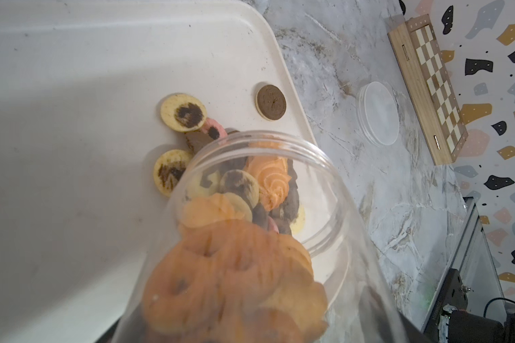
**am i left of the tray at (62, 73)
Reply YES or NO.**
NO

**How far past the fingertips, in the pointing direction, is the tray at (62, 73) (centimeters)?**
roughly 7.6 cm

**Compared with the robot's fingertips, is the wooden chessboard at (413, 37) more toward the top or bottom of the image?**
top

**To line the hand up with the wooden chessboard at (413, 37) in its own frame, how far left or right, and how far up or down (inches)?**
right: 9.4 in / up: 4.0 in

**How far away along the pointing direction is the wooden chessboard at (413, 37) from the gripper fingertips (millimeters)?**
roughly 351 mm

